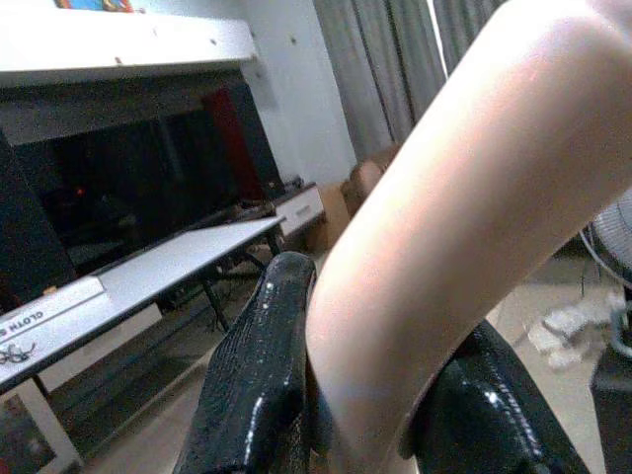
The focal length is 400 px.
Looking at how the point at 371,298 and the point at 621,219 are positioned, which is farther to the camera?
the point at 621,219

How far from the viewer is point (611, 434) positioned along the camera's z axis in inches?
30.76

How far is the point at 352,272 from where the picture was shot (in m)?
0.062

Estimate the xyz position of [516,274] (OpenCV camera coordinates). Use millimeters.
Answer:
(30, 6, 59)

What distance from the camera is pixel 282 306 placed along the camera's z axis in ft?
0.206

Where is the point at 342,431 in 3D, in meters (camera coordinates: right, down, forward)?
(0.004, 0.032, 0.064)

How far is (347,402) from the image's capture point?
0.205 ft

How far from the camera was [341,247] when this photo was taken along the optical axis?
68 millimetres

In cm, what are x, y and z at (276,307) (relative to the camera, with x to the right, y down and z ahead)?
(-0.6, 1.2, 6.2)

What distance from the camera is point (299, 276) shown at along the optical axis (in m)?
0.068

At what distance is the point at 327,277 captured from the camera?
0.066 m

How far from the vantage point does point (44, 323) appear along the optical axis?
1.057m

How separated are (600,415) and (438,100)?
3.198 ft

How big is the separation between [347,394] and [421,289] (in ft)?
0.068

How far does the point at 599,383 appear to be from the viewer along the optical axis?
79.6cm

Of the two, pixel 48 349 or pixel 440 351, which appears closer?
pixel 440 351

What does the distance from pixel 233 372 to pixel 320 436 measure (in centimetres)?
1.9

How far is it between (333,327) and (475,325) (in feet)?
0.071

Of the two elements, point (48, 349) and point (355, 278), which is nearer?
point (355, 278)
